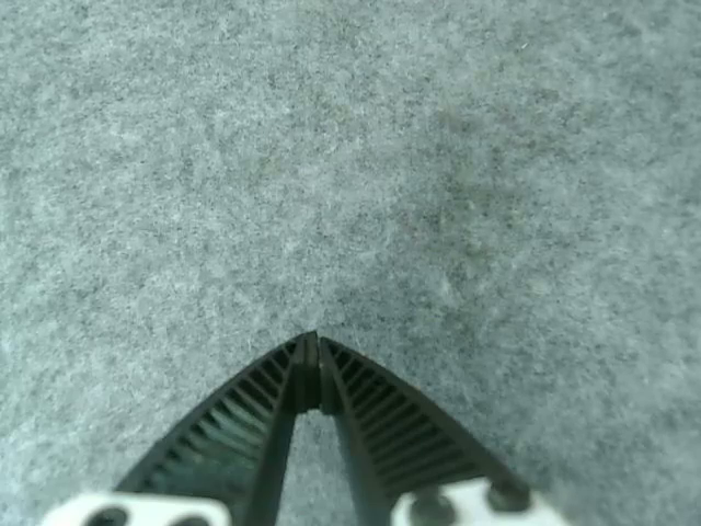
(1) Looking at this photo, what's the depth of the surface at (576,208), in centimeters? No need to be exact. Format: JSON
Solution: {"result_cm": 17}
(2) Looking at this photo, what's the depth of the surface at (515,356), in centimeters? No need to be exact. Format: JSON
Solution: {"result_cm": 16}
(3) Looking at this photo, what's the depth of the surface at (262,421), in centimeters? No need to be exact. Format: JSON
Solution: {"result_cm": 9}
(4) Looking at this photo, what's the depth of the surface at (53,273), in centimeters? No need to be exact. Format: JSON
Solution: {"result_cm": 17}
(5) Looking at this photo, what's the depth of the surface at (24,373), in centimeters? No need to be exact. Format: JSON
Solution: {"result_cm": 16}
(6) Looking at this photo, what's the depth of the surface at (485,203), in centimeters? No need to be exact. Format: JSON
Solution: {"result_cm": 17}
